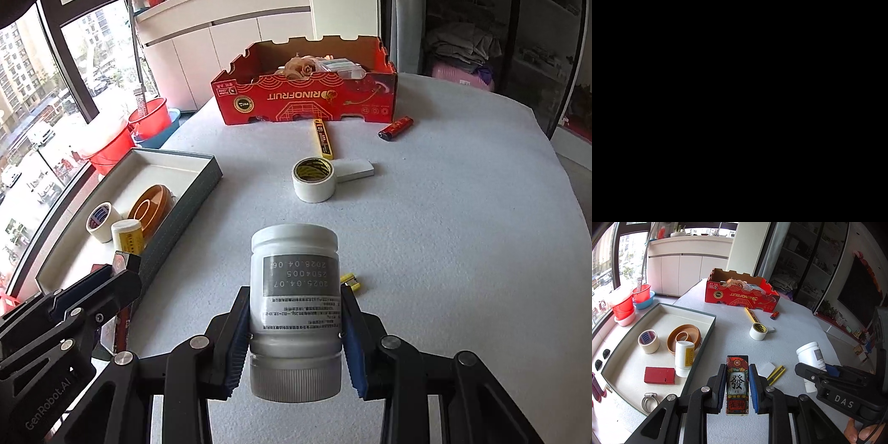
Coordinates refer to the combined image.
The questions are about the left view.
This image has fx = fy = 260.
Prompt: What would you say the width of the white jar at column 296, row 297 is (meters)? Answer in a sentence.
Response: In reality, the white jar at column 296, row 297 is 0.035 metres wide.

Prompt: The white slab at column 354, row 169 and the yellow pencil-like stick at column 323, row 138: distance (meters)? Answer in a sentence.
Response: The yellow pencil-like stick at column 323, row 138 lies at a distance from the white slab at column 354, row 169 of about 0.079 metres.

Prompt: What distance separates the white jar at column 296, row 297 from the camera (meters)? Answer in a sentence.
Response: The camera sees the white jar at column 296, row 297 at a depth of 0.091 metres.

Prompt: How far does the white jar at column 296, row 297 sit from the red carton at column 306, row 101 (meters)? Answer in a sentence.
Response: The red carton at column 306, row 101 and the white jar at column 296, row 297 sit about 0.353 metres from each other.

